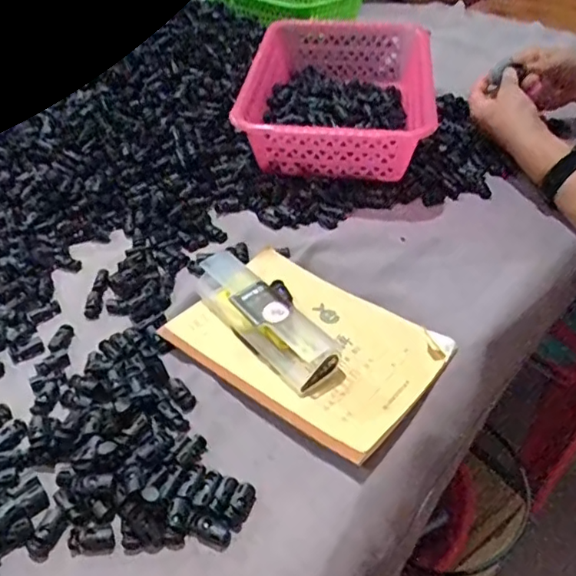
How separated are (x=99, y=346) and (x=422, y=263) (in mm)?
303

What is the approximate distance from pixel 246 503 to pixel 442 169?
0.44 meters

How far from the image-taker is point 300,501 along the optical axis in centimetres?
38.8

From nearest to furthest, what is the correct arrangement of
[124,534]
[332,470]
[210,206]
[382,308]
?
[124,534] → [332,470] → [382,308] → [210,206]

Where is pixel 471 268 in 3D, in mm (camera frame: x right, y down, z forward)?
(175, -19, 543)

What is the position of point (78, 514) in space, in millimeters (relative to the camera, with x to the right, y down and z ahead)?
(-136, 146, 370)

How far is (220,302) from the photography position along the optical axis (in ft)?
1.65

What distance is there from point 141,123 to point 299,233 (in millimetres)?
247

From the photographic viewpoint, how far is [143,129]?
66.8cm

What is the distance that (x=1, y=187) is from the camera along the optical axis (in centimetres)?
63.8

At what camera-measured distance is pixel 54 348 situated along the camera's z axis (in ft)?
1.60

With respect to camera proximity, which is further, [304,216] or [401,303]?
[304,216]

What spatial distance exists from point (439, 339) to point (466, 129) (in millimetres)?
352

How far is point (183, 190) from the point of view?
0.63m

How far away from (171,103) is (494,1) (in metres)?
1.97

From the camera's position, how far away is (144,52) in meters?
0.71

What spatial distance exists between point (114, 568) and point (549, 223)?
51.0 cm

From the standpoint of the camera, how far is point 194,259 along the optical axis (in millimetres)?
576

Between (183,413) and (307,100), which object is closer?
(183,413)

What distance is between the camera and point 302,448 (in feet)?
1.37

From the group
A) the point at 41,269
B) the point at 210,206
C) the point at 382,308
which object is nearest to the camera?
the point at 382,308

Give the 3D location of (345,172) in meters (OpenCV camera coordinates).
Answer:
(0.063, -0.127, 0.626)
